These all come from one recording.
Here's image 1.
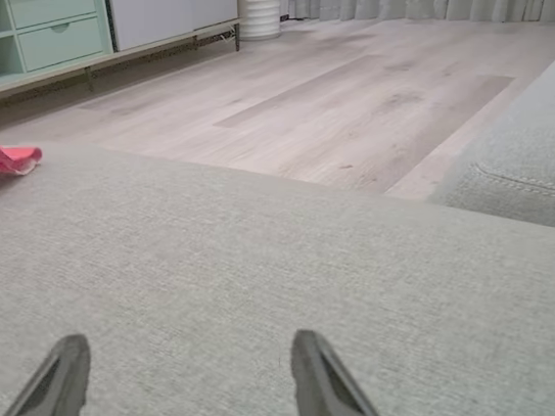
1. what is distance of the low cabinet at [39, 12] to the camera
195.0 centimeters
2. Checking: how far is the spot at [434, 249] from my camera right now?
24.9 centimeters
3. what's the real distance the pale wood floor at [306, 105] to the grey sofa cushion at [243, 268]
175.1 centimeters
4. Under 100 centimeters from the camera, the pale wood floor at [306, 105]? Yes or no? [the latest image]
no
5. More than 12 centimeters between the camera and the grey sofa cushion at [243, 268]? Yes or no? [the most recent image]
yes
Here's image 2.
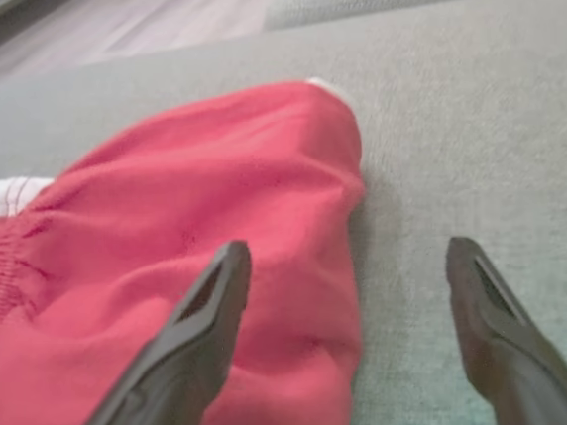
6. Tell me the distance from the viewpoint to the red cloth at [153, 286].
13.3 centimeters
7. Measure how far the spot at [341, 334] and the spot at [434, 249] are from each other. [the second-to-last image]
8.6 centimeters
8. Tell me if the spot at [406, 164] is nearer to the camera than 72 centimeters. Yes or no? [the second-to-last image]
no
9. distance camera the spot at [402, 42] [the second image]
28.3 centimeters
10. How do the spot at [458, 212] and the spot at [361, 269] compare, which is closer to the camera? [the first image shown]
the spot at [361, 269]
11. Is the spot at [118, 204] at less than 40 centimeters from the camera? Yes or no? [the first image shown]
yes
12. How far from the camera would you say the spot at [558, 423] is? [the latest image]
6.0 centimeters
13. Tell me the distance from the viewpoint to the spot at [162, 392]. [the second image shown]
7.4 centimeters
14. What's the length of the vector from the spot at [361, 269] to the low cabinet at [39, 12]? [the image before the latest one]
210.9 centimeters
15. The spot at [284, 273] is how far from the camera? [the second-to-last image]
22.4 centimeters
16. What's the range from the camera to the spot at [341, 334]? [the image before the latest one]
18.2 centimeters
